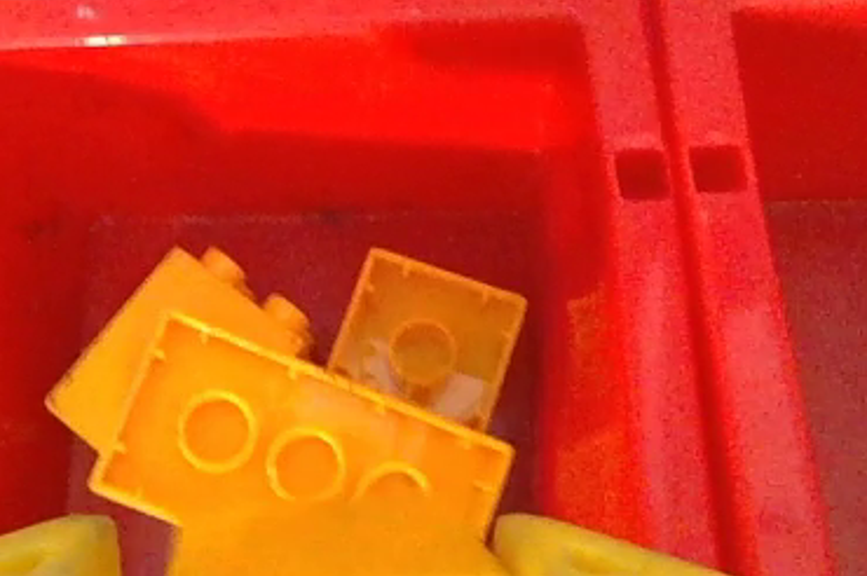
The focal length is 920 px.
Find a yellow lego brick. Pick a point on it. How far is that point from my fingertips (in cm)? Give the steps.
Where the fingertips would meet: pixel (308, 561), depth ≈ 9.3 cm
Yellow lego brick: pixel (427, 336), depth ≈ 17.6 cm
Ahead = object depth − fingertip depth = 17.6 − 9.3 = 8.3 cm
Right of the fingertips ≈ 2.3 cm
Down from the fingertips ≈ -1.2 cm
Distance = √(ahead² + right² + down²) = √(8.3² + 2.3² + (-1.2)²) = 8.7 cm
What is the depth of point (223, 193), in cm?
19.6
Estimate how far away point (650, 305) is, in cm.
12.0
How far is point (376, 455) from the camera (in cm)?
15.3
